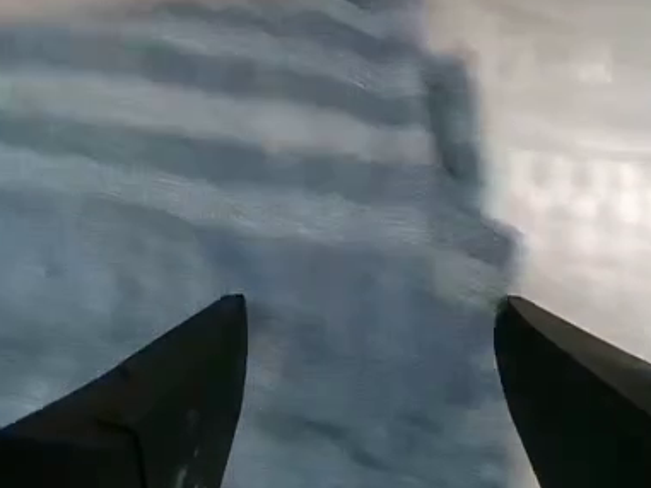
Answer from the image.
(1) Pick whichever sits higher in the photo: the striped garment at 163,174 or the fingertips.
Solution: The striped garment at 163,174.
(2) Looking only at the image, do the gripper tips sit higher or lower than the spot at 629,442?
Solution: Higher.
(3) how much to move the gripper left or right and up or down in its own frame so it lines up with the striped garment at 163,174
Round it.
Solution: Left 5 centimetres, up 2 centimetres.
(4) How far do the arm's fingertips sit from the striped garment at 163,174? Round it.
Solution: 7 centimetres.
